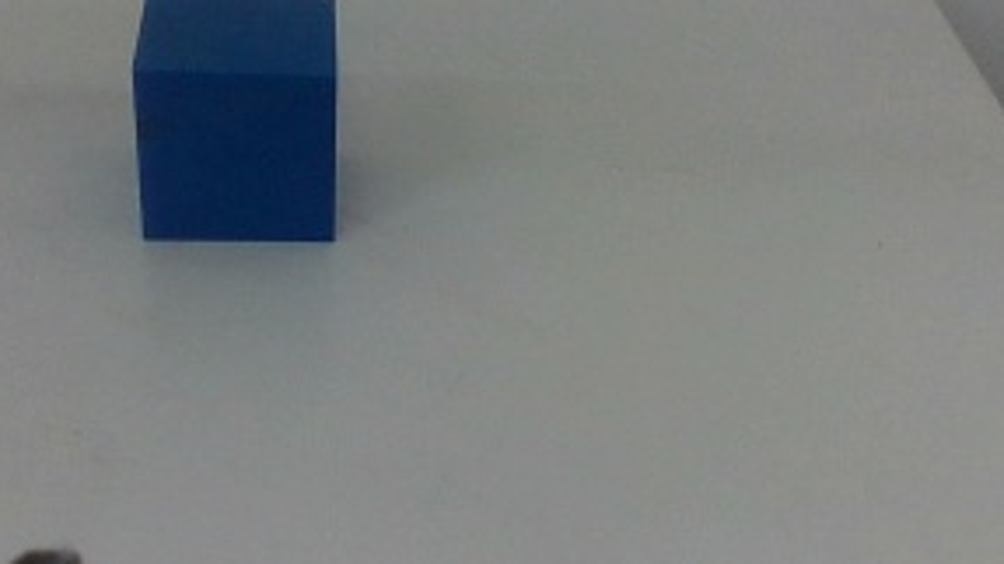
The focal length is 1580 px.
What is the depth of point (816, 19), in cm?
60.3
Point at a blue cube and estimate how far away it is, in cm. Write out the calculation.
Pixel: (239, 43)
Endpoints: (138, 113), (334, 113)
Apparent size = 334 − 138 = 196 px
Actual size ≈ 5.0 cm
Distance = focal length × actual size ÷ apparent size = 1580 × 5.0 ÷ 196 = 40.3 cm
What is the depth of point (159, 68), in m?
0.402
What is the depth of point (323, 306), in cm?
40.9
